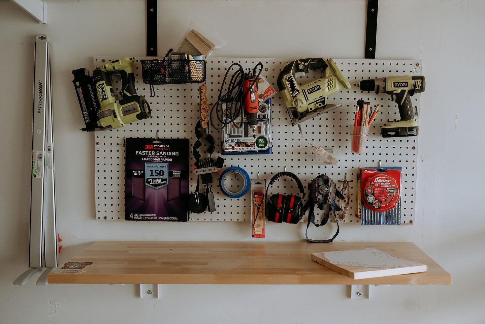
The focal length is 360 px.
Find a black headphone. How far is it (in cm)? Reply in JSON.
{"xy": [285, 202], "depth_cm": 135.6}
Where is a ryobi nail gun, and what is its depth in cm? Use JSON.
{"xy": [105, 97], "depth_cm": 132.7}
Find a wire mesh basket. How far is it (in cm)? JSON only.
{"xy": [173, 71], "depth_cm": 127.3}
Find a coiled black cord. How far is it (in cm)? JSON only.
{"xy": [232, 97], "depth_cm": 136.2}
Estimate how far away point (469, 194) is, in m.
1.455
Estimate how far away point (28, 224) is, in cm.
143.3
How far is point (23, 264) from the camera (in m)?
1.446
